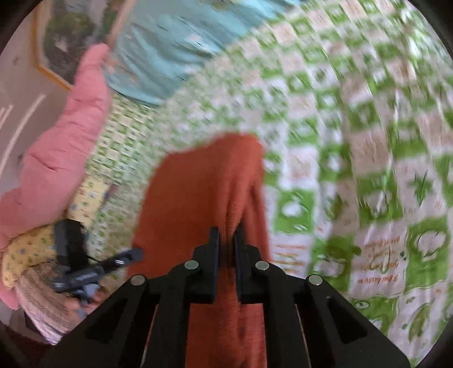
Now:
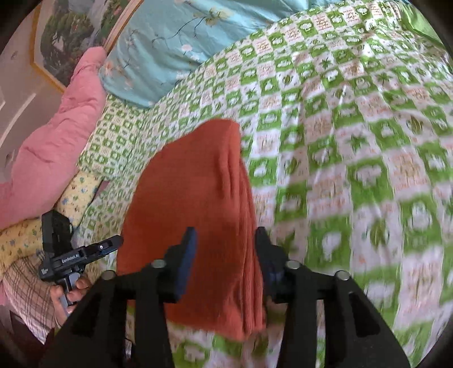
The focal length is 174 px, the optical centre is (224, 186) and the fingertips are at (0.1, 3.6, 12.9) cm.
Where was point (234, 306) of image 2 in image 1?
out of view
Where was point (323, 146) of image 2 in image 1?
[379, 187]
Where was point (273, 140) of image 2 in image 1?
[309, 161]
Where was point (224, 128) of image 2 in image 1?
[240, 149]
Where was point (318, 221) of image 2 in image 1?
[361, 299]
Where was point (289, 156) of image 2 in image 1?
[331, 191]
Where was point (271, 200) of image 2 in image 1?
[304, 255]
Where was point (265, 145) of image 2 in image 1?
[298, 168]
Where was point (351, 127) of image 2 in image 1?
[414, 161]
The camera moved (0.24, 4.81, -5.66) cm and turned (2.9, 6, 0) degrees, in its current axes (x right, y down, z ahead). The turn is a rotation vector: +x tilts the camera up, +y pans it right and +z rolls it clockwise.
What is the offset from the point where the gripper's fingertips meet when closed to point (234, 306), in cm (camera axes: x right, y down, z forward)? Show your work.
Match in image 1: out of view, so can't triangulate
Depth by eye ≈ 11.1 cm
Right of the camera ≈ 0.8 cm
Down from the camera ≈ 9.2 cm
From the fingertips = (right, down, depth) - fingertips = (0.8, 9.2, 11.1) - (0.1, 3.6, 12.9) = (0.7, 5.6, -1.8) cm
Between the fingers? no
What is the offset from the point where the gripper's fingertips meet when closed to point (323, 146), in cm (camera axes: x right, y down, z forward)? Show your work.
Match in image 1: (379, 187)
Lens distortion: too large to triangulate
Depth by eye ≈ 16.3 cm
Right of the camera ≈ 10.7 cm
Down from the camera ≈ -4.3 cm
From the fingertips = (right, down, depth) - fingertips = (10.7, -4.3, 16.3) - (0.1, 3.6, 12.9) = (10.6, -7.9, 3.4) cm
Between the fingers? no
